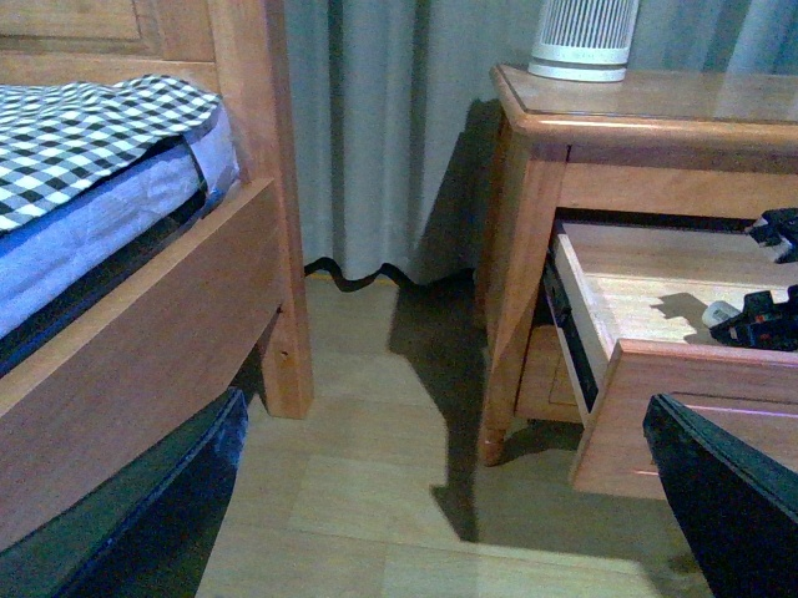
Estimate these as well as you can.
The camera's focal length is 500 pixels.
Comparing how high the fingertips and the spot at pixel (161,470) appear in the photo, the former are higher.
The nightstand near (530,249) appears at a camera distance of 20 inches.
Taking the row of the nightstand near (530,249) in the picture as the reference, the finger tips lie below it.
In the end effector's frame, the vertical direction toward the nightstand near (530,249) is down.
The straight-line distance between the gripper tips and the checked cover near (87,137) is 15 inches.
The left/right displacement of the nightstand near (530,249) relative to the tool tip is 5 inches to the right.
